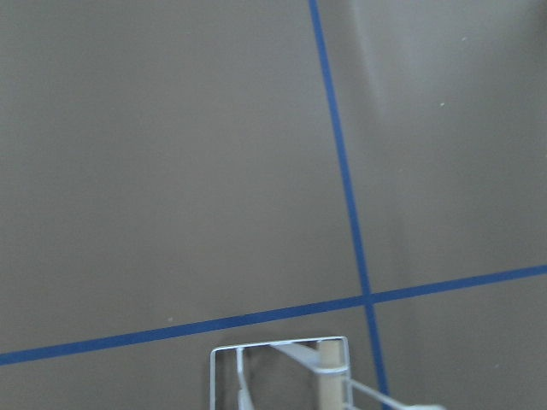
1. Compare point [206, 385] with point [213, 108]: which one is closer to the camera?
point [206, 385]
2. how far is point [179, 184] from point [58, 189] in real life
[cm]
12.2
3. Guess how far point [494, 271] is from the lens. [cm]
45.6
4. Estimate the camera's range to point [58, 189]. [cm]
40.8
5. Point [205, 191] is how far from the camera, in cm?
43.0
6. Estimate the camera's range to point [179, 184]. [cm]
42.8
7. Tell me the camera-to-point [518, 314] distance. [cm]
44.7
